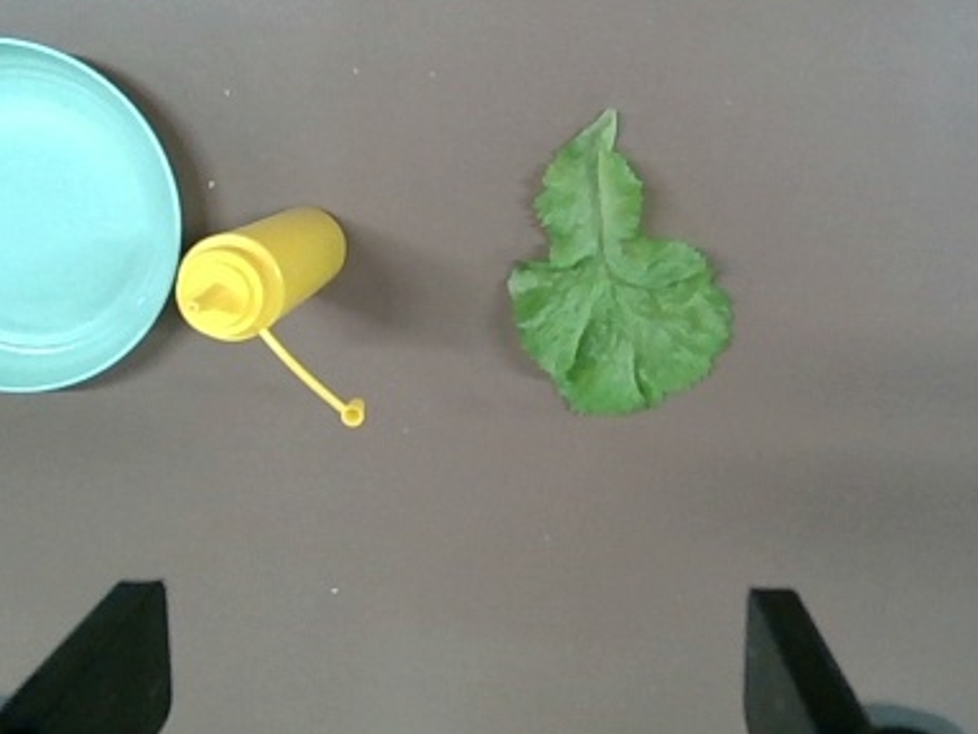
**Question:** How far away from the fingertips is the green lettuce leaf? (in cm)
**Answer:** About 40.3 centimetres from the green lettuce leaf.

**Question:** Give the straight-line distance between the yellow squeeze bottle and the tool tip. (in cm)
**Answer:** I estimate 28.2 centimetres.

